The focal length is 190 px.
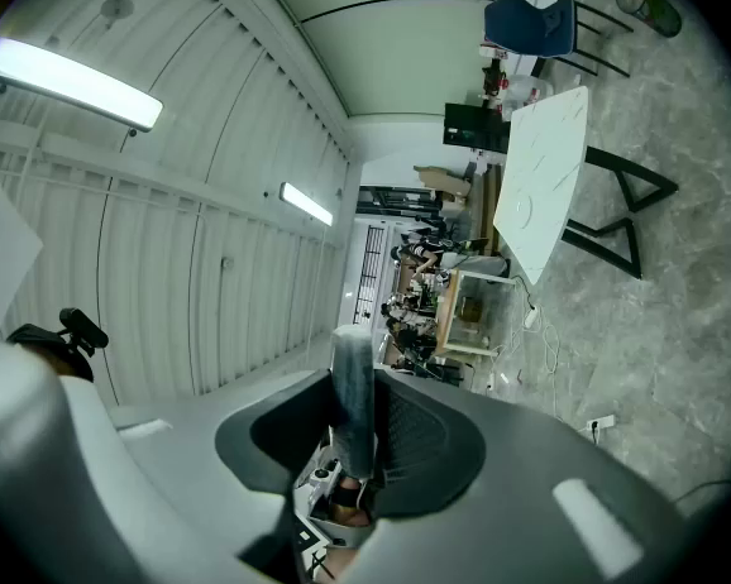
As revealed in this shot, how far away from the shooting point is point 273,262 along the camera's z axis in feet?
7.727

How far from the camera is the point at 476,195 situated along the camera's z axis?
3.283 metres

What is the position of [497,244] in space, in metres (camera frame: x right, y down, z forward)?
(2.187, -0.755, 2.764)

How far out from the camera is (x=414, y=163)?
3663 millimetres

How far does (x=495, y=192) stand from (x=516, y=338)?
7.945ft

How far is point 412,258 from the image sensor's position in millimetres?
2596

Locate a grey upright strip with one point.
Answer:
(353, 383)

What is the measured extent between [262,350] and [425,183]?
4967mm

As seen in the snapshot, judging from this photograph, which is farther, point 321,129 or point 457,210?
point 457,210

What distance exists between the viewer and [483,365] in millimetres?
2569

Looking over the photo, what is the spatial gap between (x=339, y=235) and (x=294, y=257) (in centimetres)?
155.5

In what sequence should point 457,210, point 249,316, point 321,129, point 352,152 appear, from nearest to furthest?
point 249,316, point 321,129, point 352,152, point 457,210

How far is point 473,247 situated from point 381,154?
9.277 ft

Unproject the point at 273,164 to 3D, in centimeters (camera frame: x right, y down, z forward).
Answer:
(-110.3, -153.7, 188.9)

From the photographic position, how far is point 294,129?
1990 millimetres

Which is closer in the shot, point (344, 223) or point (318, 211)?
point (318, 211)

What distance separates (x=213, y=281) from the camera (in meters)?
1.529

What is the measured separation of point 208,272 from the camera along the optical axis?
4.771 feet
